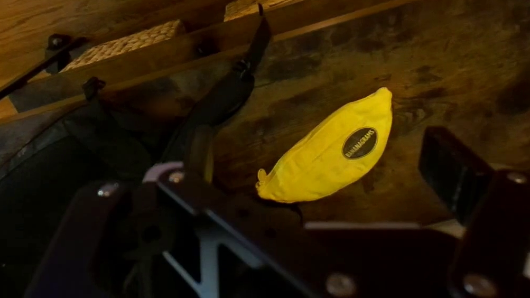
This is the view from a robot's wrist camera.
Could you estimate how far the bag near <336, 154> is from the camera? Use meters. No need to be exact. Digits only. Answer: 0.49
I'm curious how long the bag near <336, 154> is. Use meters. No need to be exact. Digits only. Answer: 0.19
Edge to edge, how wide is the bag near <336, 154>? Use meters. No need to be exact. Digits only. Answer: 0.08
